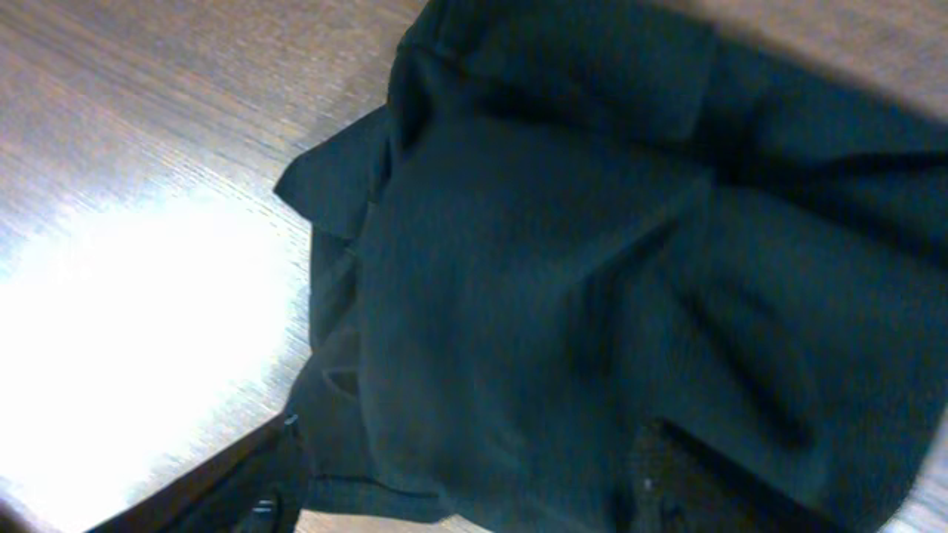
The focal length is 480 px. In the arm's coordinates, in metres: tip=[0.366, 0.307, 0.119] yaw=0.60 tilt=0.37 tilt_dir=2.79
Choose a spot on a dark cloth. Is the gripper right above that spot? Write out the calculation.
Dark cloth: at (627, 215)
Where the gripper would land: (515, 343)
Error right in the image ≈ 0.034 m
Error up in the image ≈ 0.043 m
Image right, in the arm's axes = (cos(yaw), sin(yaw)) = (cos(0.60), sin(0.60)) = (0.825, 0.565)
Image up, in the arm's axes = (-sin(yaw), cos(yaw)) = (-0.565, 0.825)
Move = error right × image right + error up × image up = 0.034 × (0.825, 0.565) + 0.043 × (-0.565, 0.825) = (0.004, 0.055) m
Target = tip + move = (0.366, 0.307) + (0.004, 0.055) = (0.370, 0.362) m
Length of the move = √(0.004² + 0.055²) = 0.055 m
Lined up (within 0.02 m)? 0.055 ≥ 0.02, so no
